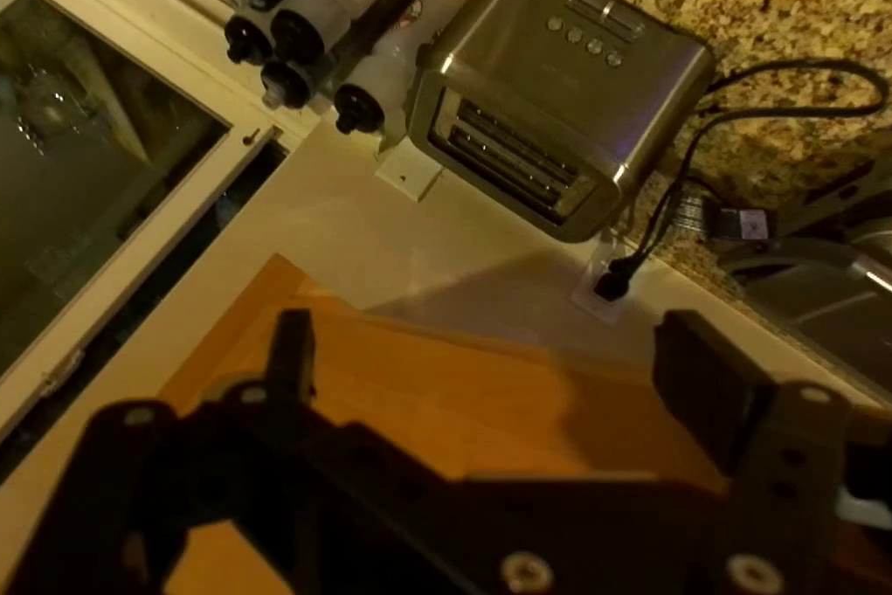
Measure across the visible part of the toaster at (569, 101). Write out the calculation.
Actual span ~ 25.0 cm
Edge pixels: (450, 23), (658, 159)
Apparent span = sqrt((658 - 450)**2 + (159 - 23)**2) = 249 px
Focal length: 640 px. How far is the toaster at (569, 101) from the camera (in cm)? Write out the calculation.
Depth = focal length * actual span / apparent span = 640 * 25.0 / 249 = 64.3 cm
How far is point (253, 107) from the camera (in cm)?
92.4
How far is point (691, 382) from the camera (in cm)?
14.5
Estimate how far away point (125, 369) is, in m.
0.748
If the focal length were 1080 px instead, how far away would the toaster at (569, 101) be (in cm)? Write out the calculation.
Depth = focal length * actual span / apparent span = 1080 * 25.0 / 249 = 108.4 cm
